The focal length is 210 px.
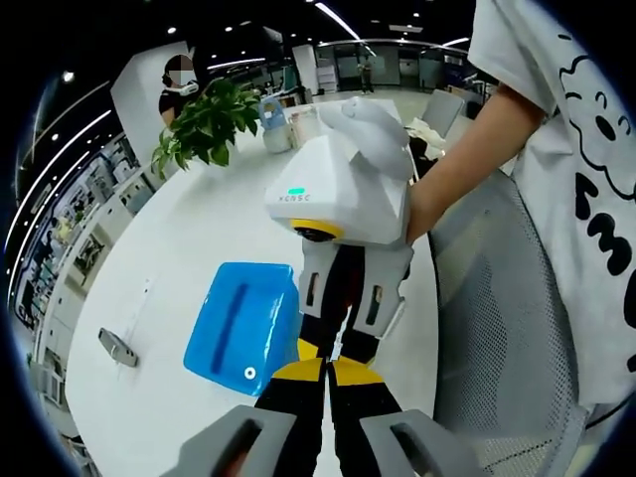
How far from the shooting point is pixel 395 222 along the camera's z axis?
0.335 feet

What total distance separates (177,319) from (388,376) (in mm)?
361

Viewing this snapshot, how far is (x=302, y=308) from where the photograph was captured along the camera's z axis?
6.39 inches

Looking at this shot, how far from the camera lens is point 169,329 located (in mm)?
288

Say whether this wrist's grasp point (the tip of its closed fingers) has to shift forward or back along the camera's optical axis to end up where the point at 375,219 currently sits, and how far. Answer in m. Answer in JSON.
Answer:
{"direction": "back", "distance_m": 0.021}

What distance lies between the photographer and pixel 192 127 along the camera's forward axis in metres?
0.409

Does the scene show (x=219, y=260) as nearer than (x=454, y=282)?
No

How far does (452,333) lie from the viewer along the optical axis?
229 millimetres

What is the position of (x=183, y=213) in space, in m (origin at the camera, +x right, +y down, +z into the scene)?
(-0.455, -0.135, 0.532)

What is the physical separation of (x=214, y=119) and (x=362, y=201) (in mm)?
578

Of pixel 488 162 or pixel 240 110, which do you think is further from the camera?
pixel 240 110

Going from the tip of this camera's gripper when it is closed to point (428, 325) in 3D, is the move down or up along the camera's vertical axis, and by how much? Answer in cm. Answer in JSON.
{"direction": "down", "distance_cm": 3.1}

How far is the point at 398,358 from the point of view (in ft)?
0.728

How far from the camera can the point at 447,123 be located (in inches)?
28.53

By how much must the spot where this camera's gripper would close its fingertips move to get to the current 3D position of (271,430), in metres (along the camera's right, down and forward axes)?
(-0.020, -0.008, -0.072)

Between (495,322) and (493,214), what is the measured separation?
14.4 cm

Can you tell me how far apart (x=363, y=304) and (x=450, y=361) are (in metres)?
0.183

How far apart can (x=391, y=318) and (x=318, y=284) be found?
0.058m

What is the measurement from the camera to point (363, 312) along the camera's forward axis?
13.6 cm

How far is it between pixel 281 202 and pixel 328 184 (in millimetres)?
25

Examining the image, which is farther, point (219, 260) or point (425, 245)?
point (219, 260)

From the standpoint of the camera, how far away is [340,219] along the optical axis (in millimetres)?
87

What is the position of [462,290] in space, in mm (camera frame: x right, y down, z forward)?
(183, 47, 244)

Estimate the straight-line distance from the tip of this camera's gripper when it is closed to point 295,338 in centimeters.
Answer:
16.0

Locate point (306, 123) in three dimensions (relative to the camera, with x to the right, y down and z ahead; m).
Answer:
(-0.069, -0.409, 0.553)

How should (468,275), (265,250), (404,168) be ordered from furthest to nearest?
1. (265,250)
2. (468,275)
3. (404,168)

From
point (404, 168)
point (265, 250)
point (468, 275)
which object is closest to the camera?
point (404, 168)
